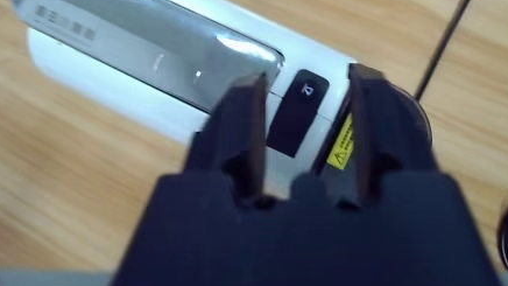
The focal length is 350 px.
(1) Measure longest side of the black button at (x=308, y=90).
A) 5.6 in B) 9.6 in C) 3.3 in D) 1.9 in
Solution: D) 1.9 in
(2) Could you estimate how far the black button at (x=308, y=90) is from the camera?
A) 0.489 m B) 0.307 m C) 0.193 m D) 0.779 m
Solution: C) 0.193 m
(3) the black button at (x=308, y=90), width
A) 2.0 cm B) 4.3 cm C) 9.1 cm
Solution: A) 2.0 cm
